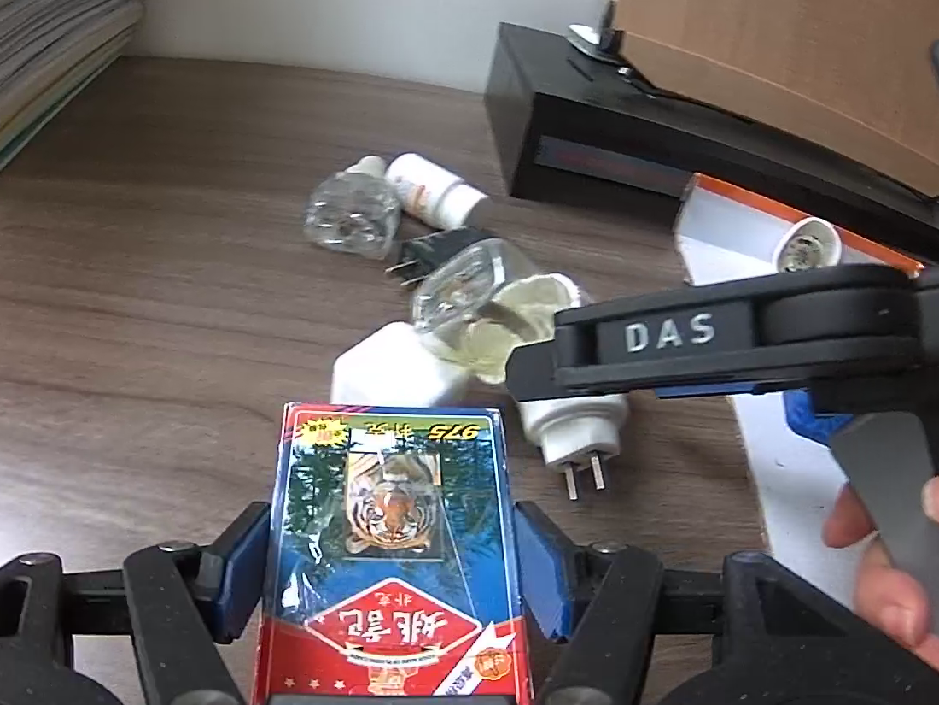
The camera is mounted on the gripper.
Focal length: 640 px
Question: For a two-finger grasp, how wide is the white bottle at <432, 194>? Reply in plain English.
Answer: That'd be about 33 mm.

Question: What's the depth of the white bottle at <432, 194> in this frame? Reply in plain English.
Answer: Roughly 344 mm from the viewpoint.

